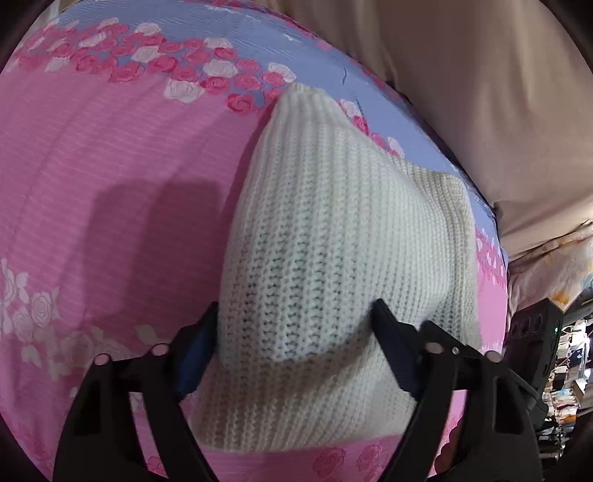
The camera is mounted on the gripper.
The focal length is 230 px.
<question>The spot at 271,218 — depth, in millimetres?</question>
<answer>115 millimetres</answer>
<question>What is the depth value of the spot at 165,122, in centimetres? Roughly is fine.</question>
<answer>13 centimetres</answer>
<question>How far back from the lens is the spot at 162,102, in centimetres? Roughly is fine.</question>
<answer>13 centimetres</answer>
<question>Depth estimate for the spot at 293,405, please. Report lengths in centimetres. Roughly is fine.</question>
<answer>9 centimetres</answer>
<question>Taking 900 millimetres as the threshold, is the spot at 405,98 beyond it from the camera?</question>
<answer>no</answer>
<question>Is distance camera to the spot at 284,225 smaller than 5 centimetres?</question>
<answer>no</answer>
